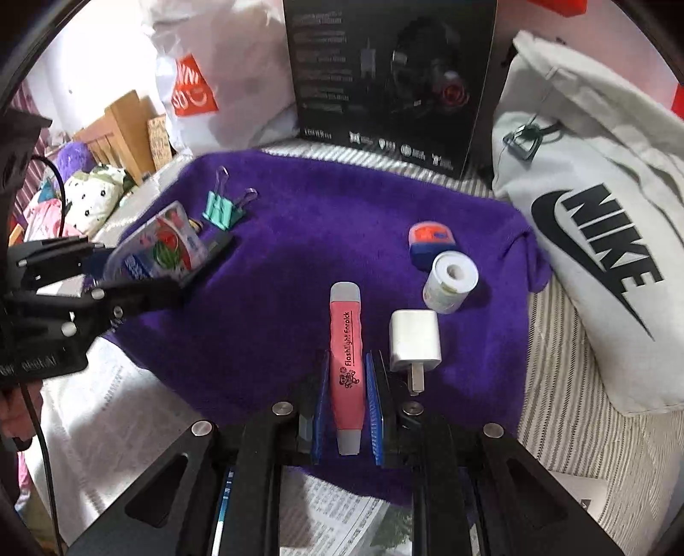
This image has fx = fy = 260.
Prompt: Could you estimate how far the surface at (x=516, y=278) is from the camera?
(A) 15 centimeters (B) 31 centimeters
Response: A

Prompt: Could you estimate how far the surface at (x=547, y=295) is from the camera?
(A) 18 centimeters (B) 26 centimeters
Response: A

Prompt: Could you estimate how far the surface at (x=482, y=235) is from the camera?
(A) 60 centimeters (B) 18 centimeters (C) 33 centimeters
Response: B

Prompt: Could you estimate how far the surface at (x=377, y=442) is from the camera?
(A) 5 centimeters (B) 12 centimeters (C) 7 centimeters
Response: C

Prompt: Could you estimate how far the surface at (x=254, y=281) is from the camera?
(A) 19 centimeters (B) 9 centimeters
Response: A

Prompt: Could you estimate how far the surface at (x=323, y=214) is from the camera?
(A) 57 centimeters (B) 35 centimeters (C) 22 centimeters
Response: C

